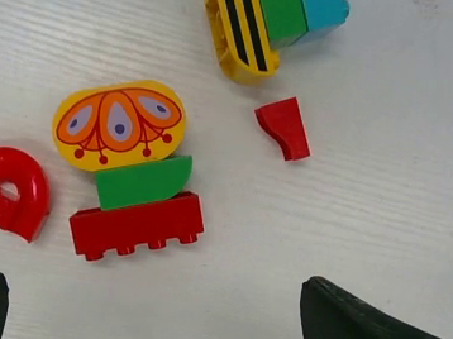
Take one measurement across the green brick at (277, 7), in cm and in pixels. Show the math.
Real span: about 1.9 cm
Endpoints: (263, 11), (302, 2)
Span in pixels = sqrt((302 - 263)^2 + (11 - 2)^2) = 40 px
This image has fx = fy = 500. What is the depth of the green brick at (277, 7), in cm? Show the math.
Depth = focal length * real span / span in pixels = 500 * 1.9 / 40 = 23.8 cm
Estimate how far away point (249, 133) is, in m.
0.27
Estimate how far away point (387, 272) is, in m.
0.28
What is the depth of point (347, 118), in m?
0.27
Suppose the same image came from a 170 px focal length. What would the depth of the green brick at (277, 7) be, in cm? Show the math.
Depth = focal length * real span / span in pixels = 170 * 1.9 / 40 = 8.1 cm
